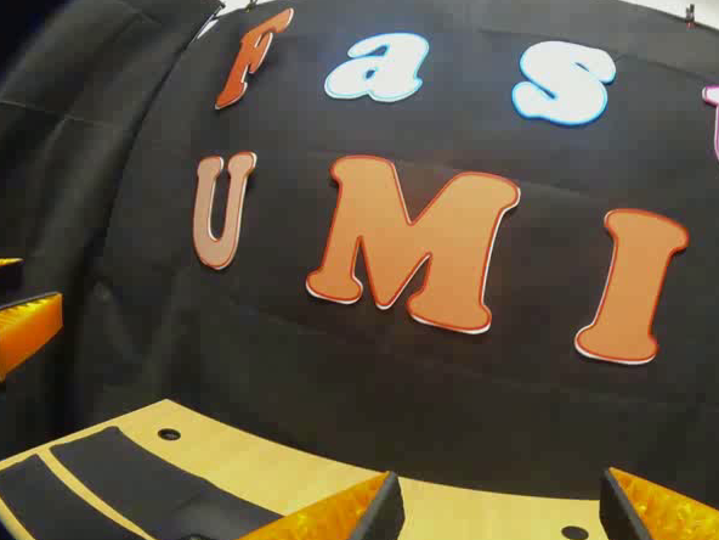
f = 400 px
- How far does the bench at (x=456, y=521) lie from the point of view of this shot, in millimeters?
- Looks like 538 mm.
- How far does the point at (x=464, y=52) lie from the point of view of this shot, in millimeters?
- Looks like 669 mm.
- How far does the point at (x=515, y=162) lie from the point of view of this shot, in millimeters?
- Looks like 627 mm.
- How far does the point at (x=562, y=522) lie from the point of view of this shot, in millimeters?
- Looks like 499 mm.
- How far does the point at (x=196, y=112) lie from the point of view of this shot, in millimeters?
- Looks like 931 mm.
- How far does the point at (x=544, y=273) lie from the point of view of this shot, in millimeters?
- Looks like 598 mm.
